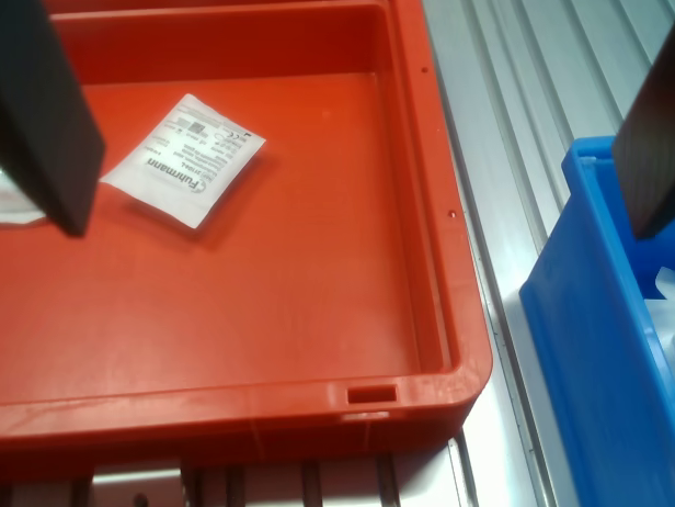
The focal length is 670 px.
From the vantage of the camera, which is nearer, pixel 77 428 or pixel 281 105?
pixel 77 428

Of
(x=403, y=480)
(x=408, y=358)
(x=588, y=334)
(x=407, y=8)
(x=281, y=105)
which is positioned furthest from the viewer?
(x=281, y=105)

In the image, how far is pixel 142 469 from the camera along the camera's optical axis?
1.062 feet

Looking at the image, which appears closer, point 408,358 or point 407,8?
point 408,358

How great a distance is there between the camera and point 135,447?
0.313 meters

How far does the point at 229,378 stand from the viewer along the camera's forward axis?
380 mm

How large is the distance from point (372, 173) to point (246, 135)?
0.289 ft

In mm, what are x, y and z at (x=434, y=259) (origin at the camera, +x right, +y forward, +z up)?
(50, 345, -3)

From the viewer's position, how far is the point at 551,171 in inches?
18.05

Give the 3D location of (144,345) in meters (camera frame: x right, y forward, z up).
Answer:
(-0.112, 0.389, -0.053)

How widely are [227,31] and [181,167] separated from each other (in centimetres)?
11.0

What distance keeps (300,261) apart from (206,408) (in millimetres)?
141

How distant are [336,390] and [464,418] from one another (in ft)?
0.245

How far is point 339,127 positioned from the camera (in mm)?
471

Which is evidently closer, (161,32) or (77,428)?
(77,428)

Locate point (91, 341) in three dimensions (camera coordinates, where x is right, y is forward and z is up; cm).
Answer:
(-14.2, 38.9, -5.1)

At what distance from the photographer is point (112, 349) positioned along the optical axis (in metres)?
0.387

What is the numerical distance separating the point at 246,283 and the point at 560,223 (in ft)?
0.610

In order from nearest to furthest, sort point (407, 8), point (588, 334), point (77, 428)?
1. point (77, 428)
2. point (588, 334)
3. point (407, 8)

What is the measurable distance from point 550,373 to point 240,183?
22.7 cm

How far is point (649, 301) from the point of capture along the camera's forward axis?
36.2 centimetres

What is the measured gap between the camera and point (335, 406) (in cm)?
29.7

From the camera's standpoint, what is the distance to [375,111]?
1.572ft
